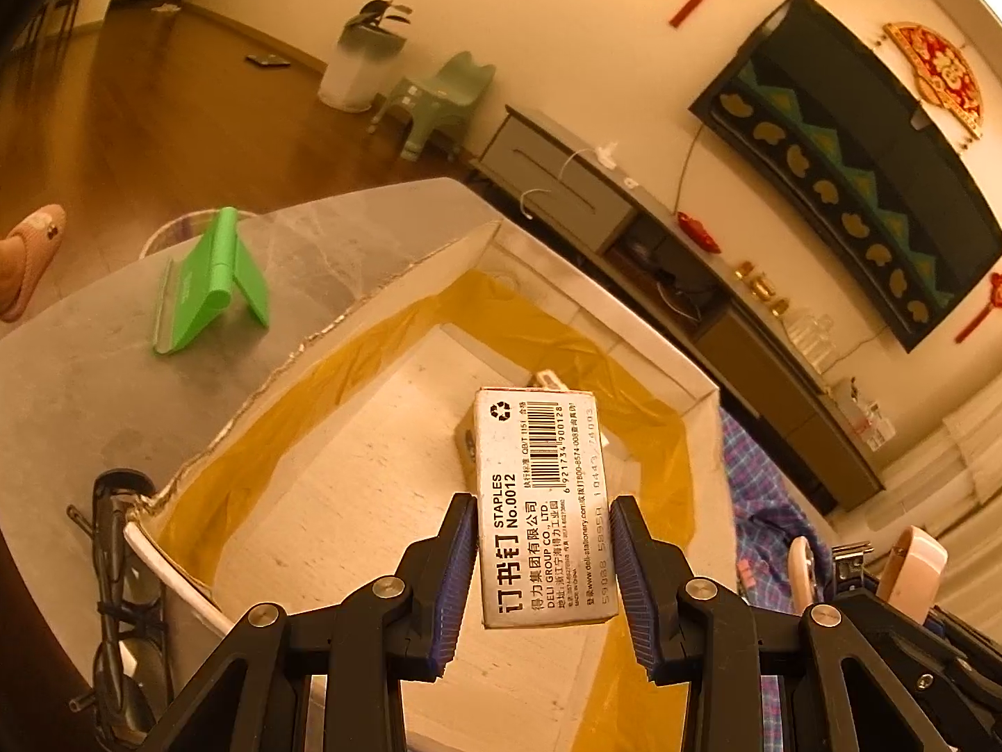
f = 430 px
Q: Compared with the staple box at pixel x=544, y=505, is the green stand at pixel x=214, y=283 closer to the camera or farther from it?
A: farther
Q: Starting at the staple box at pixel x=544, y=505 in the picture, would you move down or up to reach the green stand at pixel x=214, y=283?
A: up
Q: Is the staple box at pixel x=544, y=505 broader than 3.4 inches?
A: No.
